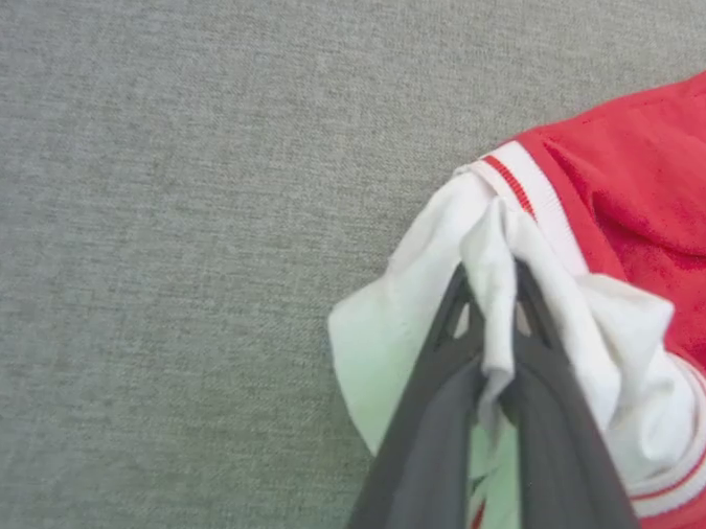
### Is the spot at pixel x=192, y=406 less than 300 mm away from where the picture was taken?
yes

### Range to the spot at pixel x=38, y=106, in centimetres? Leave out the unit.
15.6

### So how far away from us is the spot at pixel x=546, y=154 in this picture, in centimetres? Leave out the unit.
13.4

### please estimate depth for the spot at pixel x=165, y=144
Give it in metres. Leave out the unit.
0.151

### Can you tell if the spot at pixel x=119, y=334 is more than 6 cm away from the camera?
yes

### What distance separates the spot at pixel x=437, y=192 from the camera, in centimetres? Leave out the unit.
13.3

